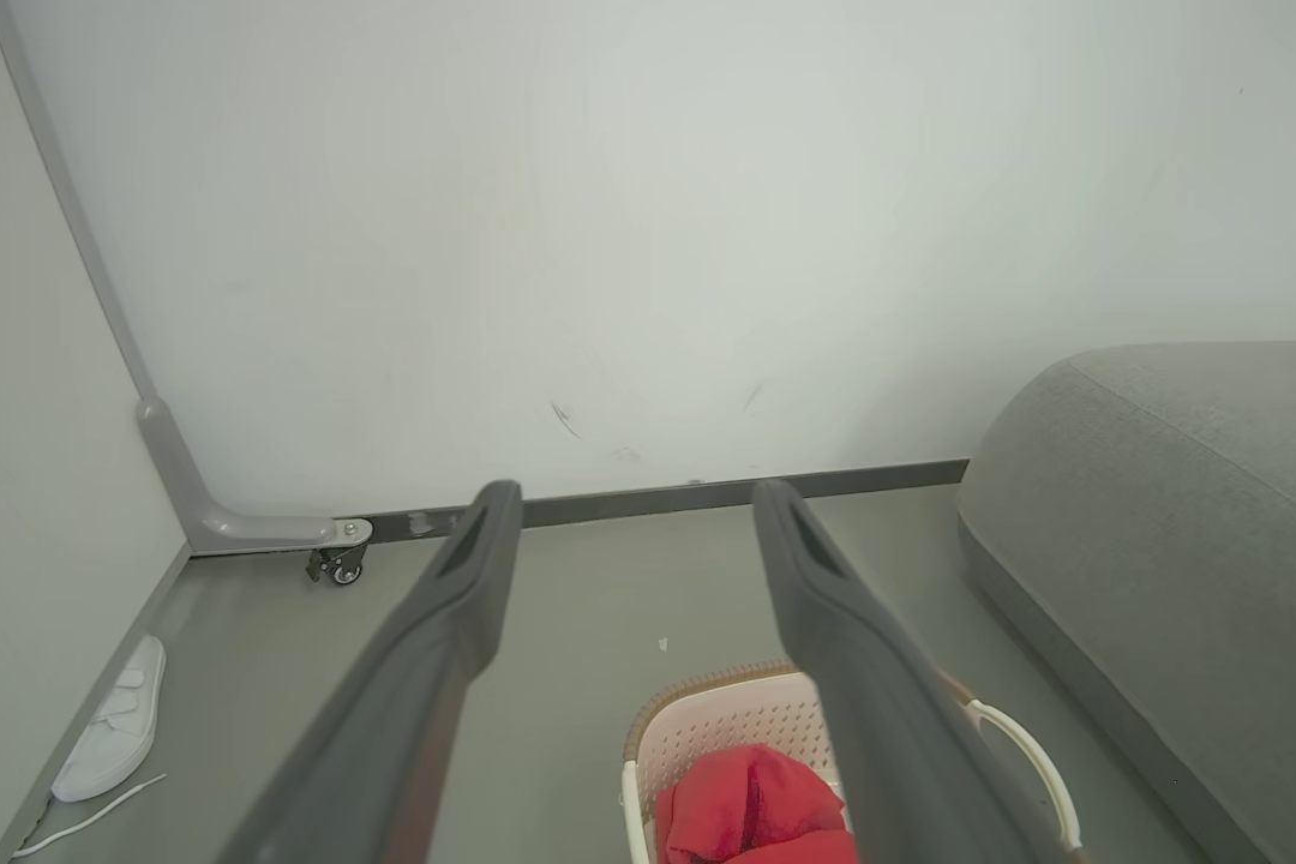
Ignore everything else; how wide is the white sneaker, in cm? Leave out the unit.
6
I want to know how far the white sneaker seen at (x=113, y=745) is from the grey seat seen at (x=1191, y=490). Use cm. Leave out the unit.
96
